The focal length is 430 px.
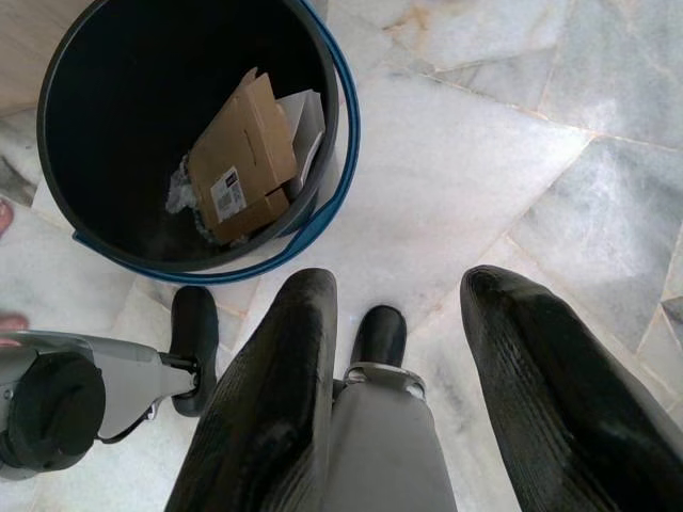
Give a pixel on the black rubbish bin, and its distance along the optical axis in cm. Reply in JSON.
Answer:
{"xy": [324, 117], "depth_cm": 41.4}

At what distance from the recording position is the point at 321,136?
41.2 cm

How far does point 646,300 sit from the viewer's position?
609 millimetres

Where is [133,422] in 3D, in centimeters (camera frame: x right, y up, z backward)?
(-20.8, -17.6, -43.2)

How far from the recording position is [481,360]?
0.291 feet

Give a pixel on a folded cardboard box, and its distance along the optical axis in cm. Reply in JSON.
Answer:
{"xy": [240, 160], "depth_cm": 46.7}

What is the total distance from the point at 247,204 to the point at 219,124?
0.092m

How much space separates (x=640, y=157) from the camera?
23.72 inches

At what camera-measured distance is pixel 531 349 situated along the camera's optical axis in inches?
2.56

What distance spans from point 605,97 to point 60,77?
67.1 cm

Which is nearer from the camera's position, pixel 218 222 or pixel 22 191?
pixel 218 222

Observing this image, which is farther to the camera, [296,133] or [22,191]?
[22,191]

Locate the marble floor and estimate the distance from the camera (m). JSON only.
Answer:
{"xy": [513, 172], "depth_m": 0.619}

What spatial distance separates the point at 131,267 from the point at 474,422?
510mm

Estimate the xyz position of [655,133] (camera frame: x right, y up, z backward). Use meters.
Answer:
(0.439, 0.158, -0.599)

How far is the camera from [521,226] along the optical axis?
62.1cm

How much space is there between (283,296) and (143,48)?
50.0cm

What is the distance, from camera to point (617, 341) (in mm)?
616

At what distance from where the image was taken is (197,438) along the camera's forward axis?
0.069 meters

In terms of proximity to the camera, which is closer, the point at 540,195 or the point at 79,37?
the point at 79,37
